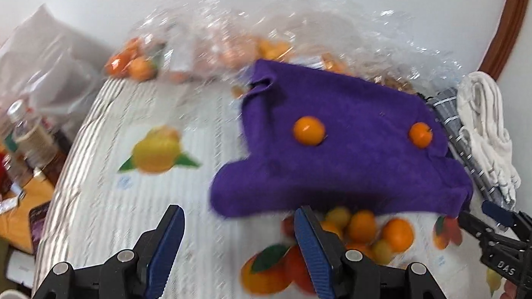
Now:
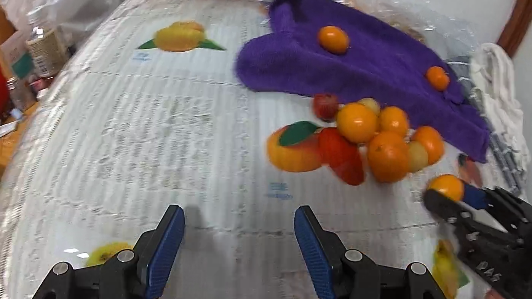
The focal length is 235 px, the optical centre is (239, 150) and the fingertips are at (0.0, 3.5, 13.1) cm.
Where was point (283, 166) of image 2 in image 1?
[255, 291]
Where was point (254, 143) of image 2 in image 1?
[231, 273]
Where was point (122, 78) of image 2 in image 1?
[111, 210]
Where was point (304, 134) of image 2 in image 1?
[273, 258]
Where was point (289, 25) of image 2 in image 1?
[259, 139]
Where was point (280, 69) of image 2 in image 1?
[250, 199]
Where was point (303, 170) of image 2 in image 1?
[272, 292]
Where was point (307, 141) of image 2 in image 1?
[275, 265]
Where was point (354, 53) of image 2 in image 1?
[331, 132]
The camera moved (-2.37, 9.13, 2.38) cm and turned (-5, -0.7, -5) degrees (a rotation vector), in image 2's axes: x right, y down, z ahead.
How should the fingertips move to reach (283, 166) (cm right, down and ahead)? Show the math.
In image 1: (255, 291)
Lens distortion: too large to triangulate
Estimated depth ≈ 15.3 cm
Right of the camera = (x − centre x) × depth / focal length = (283 − 239) × 15.3 / 235 = 2.9 cm
Down from the camera = (y − centre y) × depth / focal length = (166 − 150) × 15.3 / 235 = 1.0 cm
Offset = (right, down, depth) − fingertips = (2.9, 1.0, 15.3) − (0.0, 3.5, 13.1) = (2.9, -2.5, 2.2) cm
Between the fingers? no
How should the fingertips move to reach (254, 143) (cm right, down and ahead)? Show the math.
In image 1: (231, 273)
Lens distortion: too large to triangulate
Estimated depth ≈ 16.0 cm
Right of the camera = (x − centre x) × depth / focal length = (254 − 239) × 16.0 / 235 = 1.0 cm
Down from the camera = (y − centre y) × depth / focal length = (143 − 150) × 16.0 / 235 = -0.5 cm
Offset = (right, down, depth) − fingertips = (1.0, -0.5, 16.0) − (0.0, 3.5, 13.1) = (1.0, -4.0, 2.9) cm
Between the fingers? no
